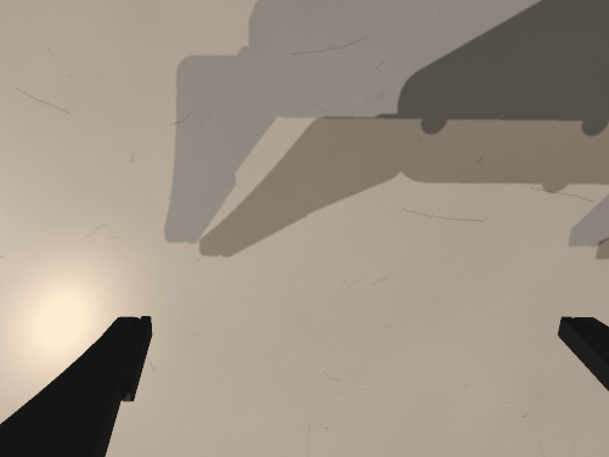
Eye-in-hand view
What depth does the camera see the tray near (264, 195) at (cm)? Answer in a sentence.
The tray near (264, 195) lies at roughly 13.9 cm from the camera.
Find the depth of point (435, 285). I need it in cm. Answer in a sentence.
The range from the camera to point (435, 285) is 15.2 cm.
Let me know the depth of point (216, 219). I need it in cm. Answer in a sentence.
The depth of point (216, 219) is 14.1 cm.
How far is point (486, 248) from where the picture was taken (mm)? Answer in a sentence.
From where the picture was taken, point (486, 248) is about 149 mm away.
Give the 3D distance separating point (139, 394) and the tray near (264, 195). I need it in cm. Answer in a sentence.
From point (139, 394) to the tray near (264, 195) it is 6.7 cm.
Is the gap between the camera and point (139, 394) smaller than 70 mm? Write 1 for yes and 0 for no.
0
